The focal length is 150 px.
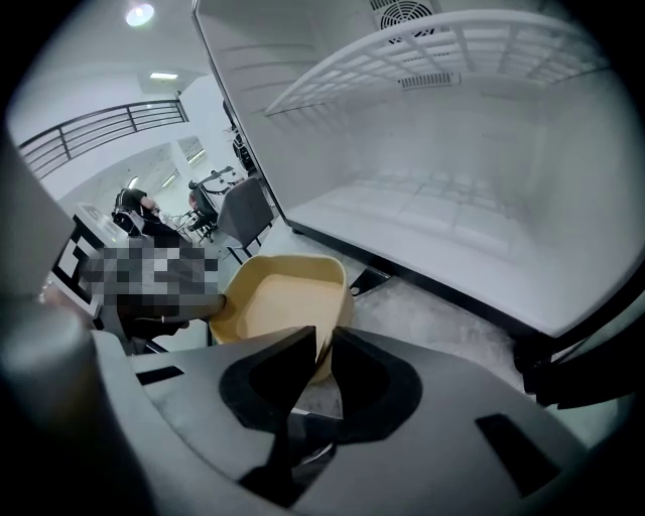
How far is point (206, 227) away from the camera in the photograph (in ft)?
9.073

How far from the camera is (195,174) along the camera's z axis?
2.959m

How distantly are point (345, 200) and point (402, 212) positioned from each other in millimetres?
97

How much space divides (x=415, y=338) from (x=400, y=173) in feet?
0.886

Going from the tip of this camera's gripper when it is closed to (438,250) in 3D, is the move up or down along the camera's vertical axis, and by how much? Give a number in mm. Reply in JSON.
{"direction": "up", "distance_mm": 56}

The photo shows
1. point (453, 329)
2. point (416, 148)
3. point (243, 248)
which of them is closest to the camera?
point (453, 329)

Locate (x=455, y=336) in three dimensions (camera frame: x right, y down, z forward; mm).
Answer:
(119, 75, 103)

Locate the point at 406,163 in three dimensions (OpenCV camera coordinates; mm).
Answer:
(151, -164, 234)

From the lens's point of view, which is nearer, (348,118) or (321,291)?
(321,291)

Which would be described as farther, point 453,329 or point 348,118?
point 348,118

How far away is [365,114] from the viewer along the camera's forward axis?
22.3 cm

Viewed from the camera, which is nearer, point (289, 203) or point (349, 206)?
point (349, 206)

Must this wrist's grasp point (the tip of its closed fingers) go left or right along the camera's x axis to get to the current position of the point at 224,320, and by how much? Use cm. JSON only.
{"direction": "left", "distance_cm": 11.6}

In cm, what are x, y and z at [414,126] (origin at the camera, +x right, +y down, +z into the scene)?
(14.7, -20.7, 18.1)

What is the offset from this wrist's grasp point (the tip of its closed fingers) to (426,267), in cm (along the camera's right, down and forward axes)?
(9.3, -4.2, 0.6)

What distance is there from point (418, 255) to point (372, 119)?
271 millimetres

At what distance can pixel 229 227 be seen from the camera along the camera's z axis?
92.5 centimetres

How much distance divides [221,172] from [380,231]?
3.920 metres

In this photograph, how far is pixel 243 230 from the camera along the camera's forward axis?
3.293 ft

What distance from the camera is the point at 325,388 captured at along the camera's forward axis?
12.1 centimetres

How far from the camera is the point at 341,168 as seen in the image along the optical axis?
296mm

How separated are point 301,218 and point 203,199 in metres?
3.447

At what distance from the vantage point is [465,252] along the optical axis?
103 millimetres

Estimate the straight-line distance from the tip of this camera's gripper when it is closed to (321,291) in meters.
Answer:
0.049

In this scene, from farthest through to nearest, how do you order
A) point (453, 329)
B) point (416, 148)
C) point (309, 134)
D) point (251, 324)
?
point (309, 134), point (416, 148), point (251, 324), point (453, 329)

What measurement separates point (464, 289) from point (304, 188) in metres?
0.269

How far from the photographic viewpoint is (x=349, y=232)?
0.581ft
